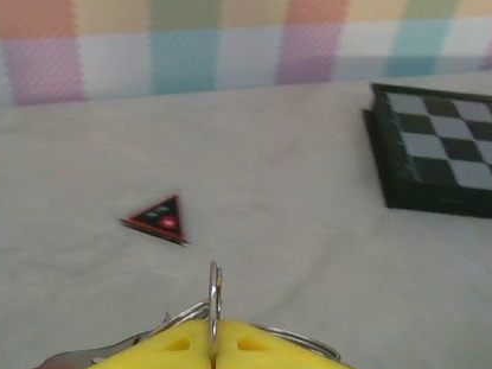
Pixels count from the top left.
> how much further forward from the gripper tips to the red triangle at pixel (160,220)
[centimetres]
approximately 30.5 centimetres
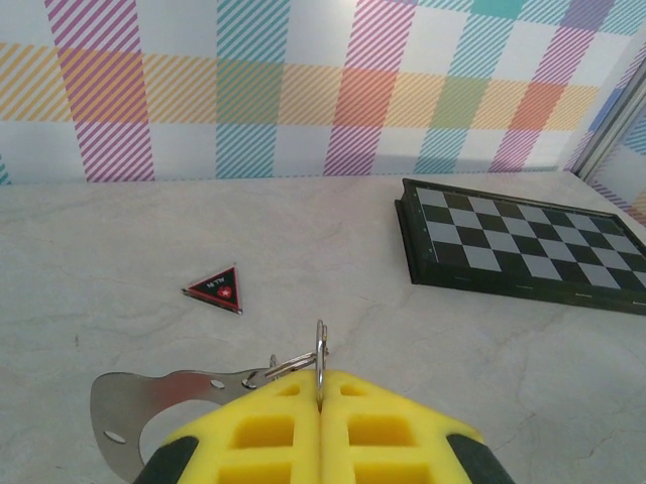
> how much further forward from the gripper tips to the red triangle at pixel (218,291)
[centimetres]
approximately 28.6 centimetres
